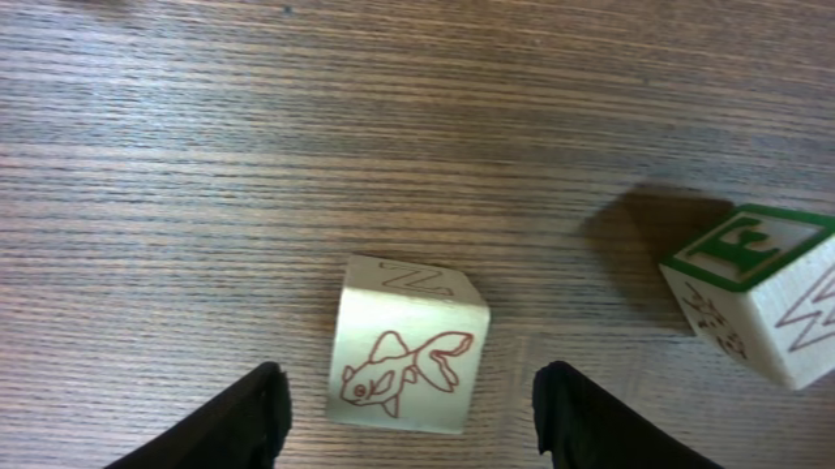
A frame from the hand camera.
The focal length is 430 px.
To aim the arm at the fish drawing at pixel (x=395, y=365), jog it 0.4 centimeters to the left and 1.1 centimeters up.
